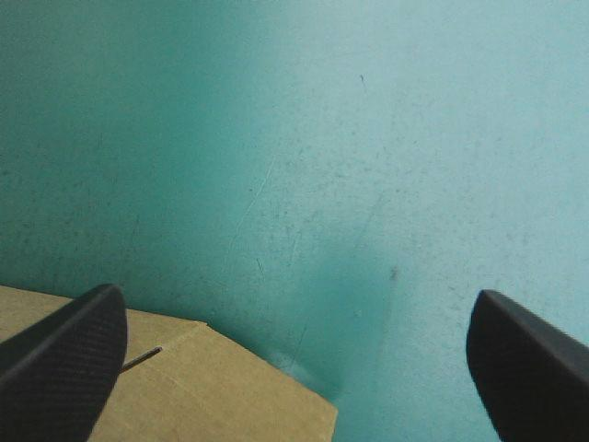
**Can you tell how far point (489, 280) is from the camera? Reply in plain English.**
Point (489, 280) sits 0.312 m from the camera.

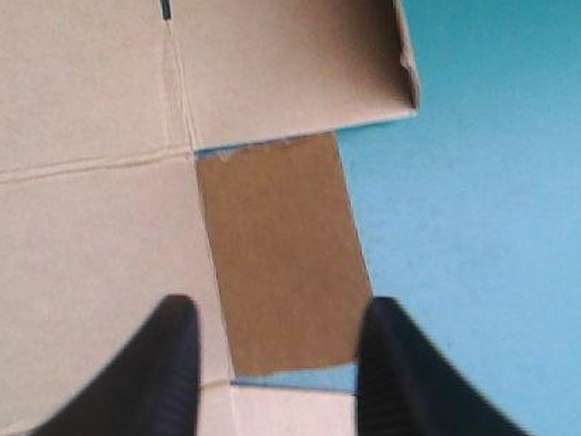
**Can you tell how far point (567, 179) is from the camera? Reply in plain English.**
Point (567, 179) sits 0.354 m from the camera.

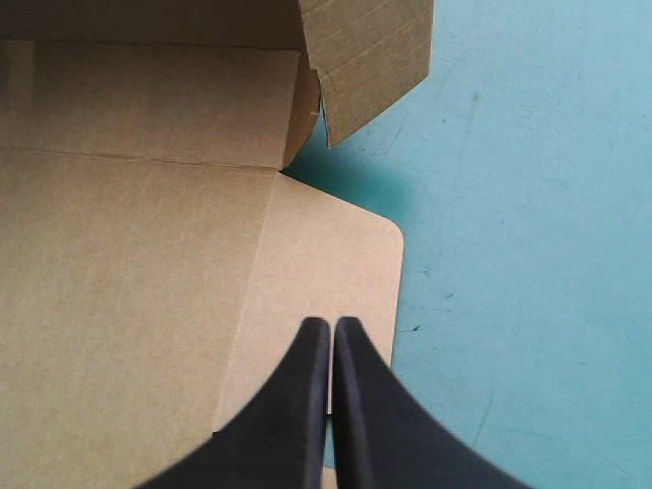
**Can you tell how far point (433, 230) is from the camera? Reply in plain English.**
Point (433, 230) sits 0.368 m from the camera.

